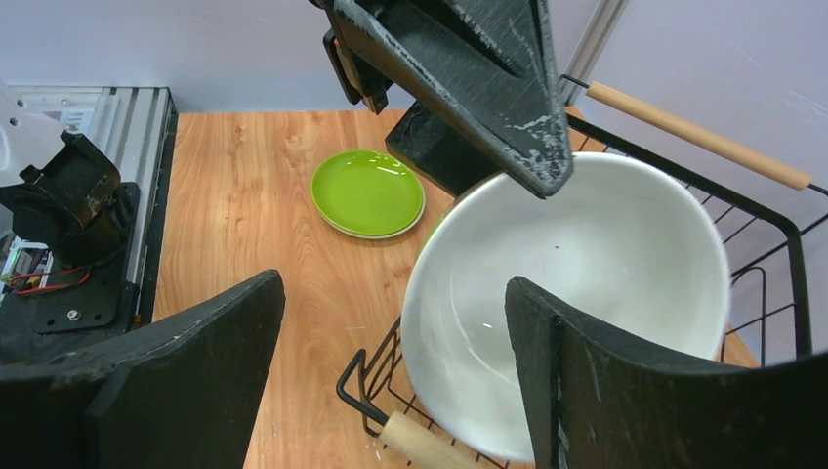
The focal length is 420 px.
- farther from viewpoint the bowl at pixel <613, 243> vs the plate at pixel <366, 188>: plate
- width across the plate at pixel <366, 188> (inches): 6.0
